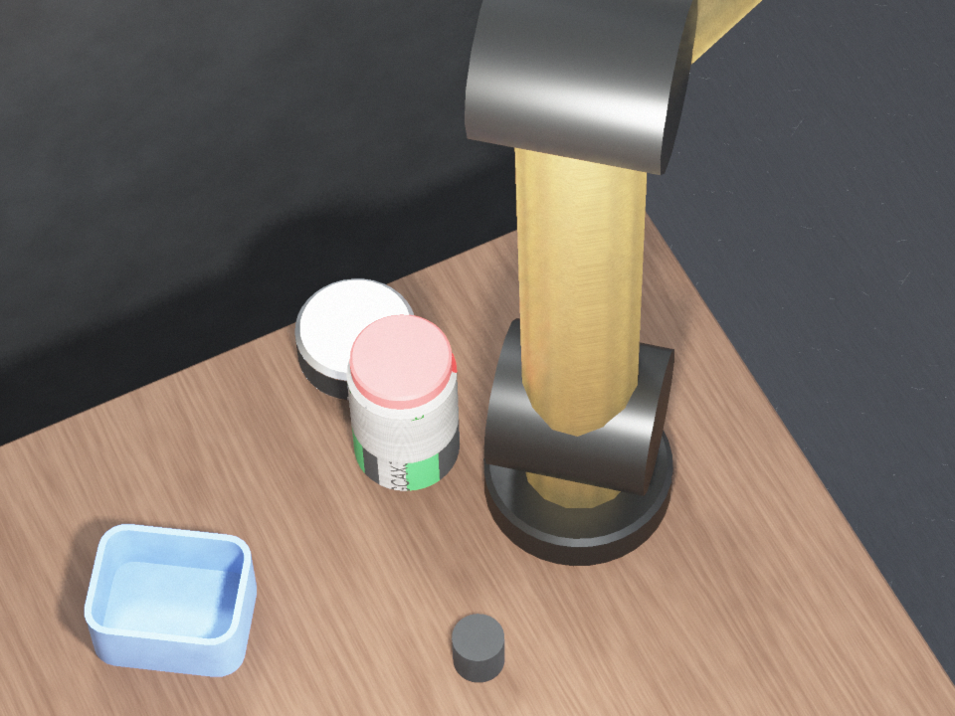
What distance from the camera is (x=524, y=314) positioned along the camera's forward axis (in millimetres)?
1716

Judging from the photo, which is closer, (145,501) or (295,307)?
(145,501)

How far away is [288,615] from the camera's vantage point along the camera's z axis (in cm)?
188.8

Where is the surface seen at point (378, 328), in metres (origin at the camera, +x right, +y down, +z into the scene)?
(-0.065, -0.019, 1.864)

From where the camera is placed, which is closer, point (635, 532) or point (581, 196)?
point (581, 196)

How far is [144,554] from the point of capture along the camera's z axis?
6.225 feet

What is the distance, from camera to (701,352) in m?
1.99

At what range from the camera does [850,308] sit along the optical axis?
275.0 cm

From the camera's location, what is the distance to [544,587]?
189.6 centimetres

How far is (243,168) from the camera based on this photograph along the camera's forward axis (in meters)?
2.18

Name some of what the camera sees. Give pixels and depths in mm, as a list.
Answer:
- jar (404, 402): 1838 mm
- cylinder (478, 647): 1837 mm

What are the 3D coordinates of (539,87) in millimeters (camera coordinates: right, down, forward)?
(32, -141, 1469)

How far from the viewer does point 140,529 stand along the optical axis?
73.64 inches

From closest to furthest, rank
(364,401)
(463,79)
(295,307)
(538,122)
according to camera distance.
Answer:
(538,122) < (364,401) < (463,79) < (295,307)

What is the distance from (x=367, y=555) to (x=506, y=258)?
26.1 cm

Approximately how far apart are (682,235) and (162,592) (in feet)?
3.39

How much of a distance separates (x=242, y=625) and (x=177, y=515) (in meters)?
0.12

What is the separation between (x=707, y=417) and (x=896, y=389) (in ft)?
2.54
